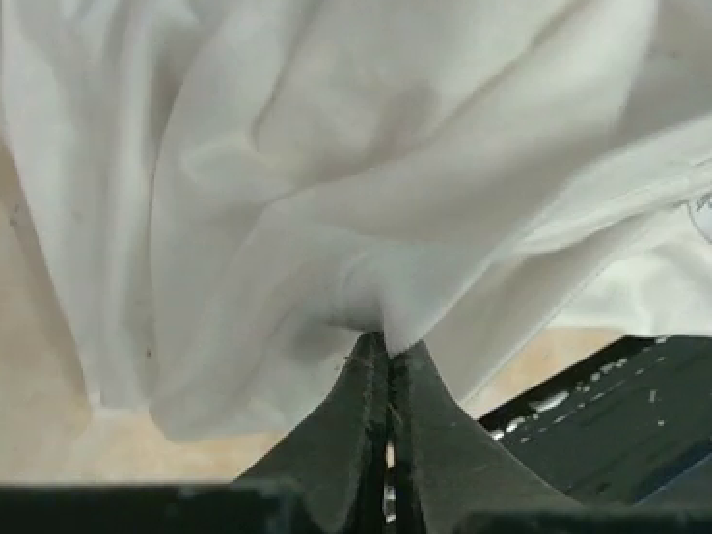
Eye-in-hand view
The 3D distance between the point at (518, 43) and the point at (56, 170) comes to 12 cm.
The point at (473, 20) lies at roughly 16 cm from the camera.
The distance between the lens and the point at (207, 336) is 18 cm.
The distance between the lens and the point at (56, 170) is 20 cm.
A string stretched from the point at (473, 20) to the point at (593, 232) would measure 6 cm.
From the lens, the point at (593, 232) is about 18 cm away.
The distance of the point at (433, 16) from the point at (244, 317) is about 8 cm.
